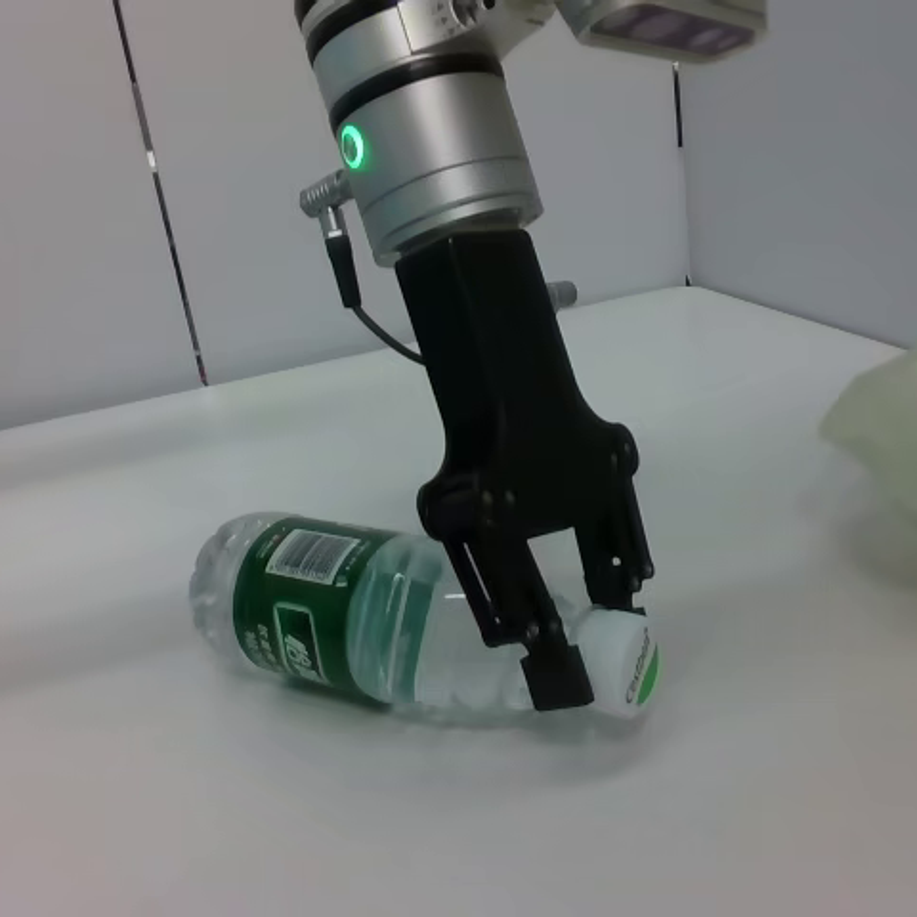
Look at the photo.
Swiping on a touchscreen showing this image from the white cap at (618, 644) straight over to the bottle at (350, 610), would the swipe go left or right?
Answer:
Left.
Does the white cap at (618, 644) fall inside the right half of the frame?
Answer:
Yes.
